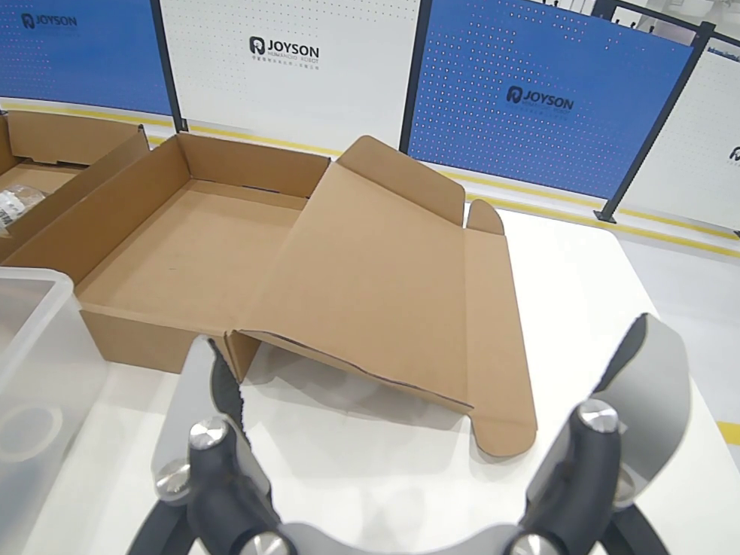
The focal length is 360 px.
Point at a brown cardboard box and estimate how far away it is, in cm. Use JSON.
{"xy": [352, 264], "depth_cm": 36.0}
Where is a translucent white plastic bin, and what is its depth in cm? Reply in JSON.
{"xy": [14, 364], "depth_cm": 18.7}
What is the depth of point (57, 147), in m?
0.468
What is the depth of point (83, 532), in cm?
21.7
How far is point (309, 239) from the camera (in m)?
0.355
